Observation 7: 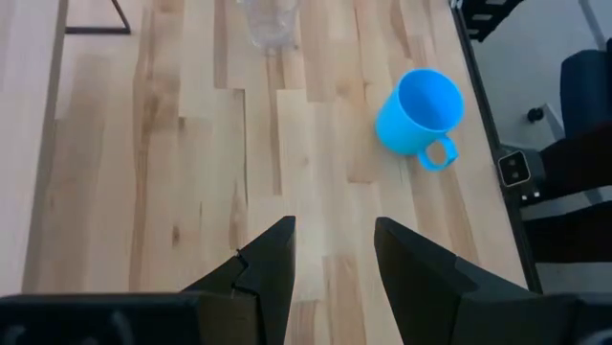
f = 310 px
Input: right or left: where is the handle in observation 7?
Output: right
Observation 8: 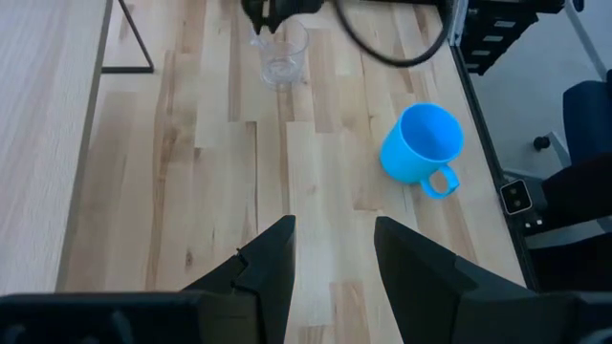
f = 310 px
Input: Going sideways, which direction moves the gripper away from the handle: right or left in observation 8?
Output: left
